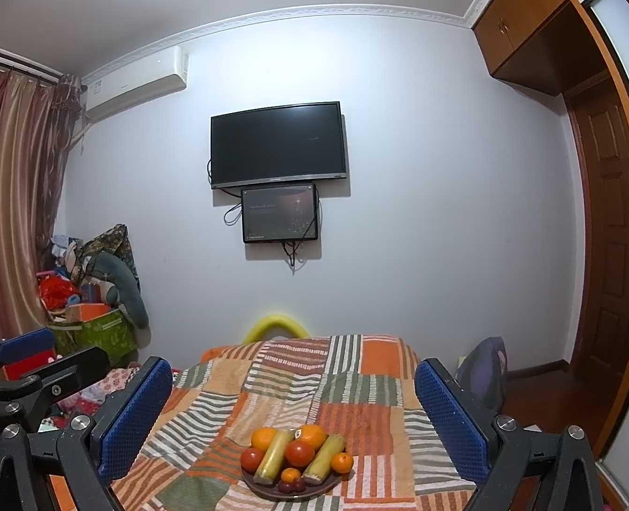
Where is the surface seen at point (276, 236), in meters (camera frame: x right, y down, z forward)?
(-0.190, -0.099, 1.467)

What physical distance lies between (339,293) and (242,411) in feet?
3.297

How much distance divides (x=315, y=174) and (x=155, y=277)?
1.140m

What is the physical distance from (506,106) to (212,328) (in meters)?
2.345

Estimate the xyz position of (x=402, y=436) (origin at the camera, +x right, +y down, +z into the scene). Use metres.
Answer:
(0.184, 0.353, 0.476)

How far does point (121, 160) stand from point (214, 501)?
6.536 ft

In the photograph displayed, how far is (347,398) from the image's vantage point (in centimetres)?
63.2

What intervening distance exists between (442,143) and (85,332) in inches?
88.48

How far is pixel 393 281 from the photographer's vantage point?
1.522 metres

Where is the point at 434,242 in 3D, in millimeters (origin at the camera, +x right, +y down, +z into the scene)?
(657, -81, 1494)

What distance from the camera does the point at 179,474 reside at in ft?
1.211

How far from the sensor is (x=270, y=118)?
143.6cm

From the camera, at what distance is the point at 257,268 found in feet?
5.132

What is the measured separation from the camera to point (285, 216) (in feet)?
4.779

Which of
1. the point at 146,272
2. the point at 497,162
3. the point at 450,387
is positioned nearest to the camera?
the point at 450,387

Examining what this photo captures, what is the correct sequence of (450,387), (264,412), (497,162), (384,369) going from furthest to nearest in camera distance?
(497,162)
(384,369)
(264,412)
(450,387)

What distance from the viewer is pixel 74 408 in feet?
2.299

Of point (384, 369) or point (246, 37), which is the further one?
point (246, 37)

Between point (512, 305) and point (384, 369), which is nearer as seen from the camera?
point (384, 369)

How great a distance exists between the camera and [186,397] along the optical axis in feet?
2.097

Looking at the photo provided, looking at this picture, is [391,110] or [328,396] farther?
[391,110]

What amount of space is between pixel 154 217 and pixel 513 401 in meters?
2.486

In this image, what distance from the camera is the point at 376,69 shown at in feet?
4.729
